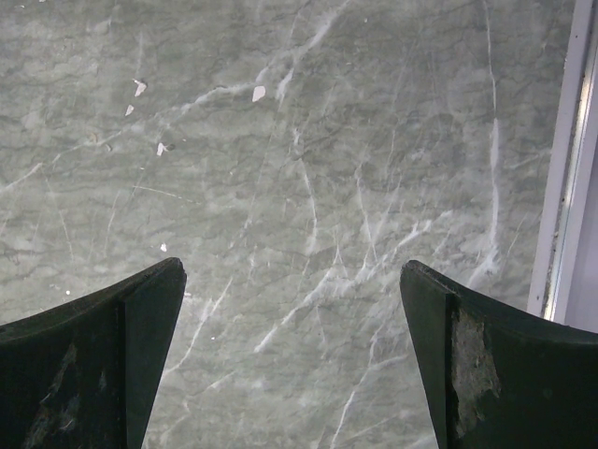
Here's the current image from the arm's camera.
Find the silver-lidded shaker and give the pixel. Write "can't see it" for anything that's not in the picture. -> can't see it
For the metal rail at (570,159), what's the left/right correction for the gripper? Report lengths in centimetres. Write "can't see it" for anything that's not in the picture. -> right: 18.4
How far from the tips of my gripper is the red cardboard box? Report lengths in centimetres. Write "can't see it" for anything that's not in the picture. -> can't see it
